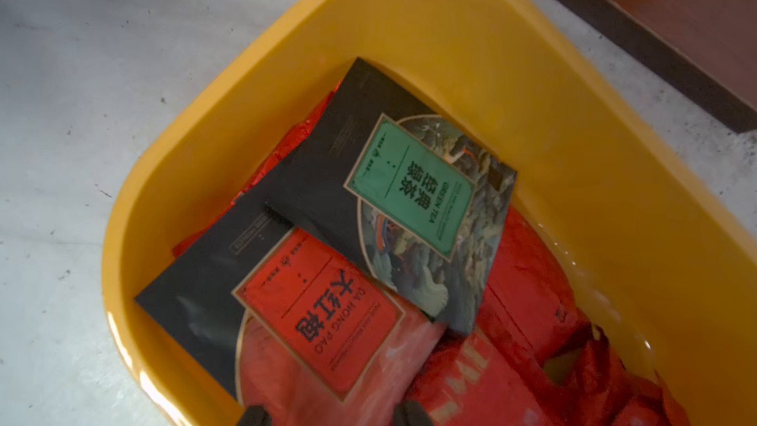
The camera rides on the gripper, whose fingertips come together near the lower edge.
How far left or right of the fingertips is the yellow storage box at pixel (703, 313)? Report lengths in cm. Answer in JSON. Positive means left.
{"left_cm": -14.7}
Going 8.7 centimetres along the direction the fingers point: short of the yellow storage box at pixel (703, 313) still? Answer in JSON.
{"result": false}
